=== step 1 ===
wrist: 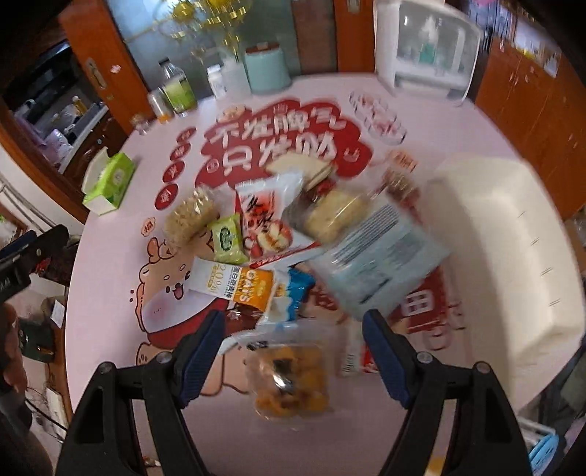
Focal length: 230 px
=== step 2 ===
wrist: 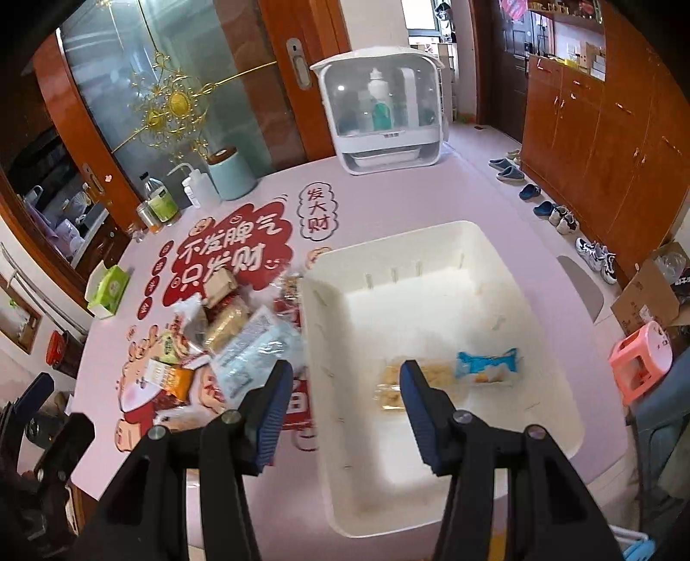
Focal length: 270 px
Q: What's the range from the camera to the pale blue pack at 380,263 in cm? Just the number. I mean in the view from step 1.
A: 24
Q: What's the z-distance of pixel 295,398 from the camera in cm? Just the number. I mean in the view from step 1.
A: 18
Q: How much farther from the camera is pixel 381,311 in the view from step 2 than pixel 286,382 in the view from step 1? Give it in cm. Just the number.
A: 18
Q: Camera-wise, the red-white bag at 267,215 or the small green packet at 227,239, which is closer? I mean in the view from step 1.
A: red-white bag
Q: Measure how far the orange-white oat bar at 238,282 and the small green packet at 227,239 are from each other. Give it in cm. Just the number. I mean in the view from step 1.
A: 6
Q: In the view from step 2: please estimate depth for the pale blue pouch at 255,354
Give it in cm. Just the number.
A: 33
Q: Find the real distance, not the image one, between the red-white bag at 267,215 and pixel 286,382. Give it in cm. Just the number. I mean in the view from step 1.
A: 17
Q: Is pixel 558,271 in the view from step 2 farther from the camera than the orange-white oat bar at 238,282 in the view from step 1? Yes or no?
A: Yes
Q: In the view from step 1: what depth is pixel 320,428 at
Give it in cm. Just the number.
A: 19
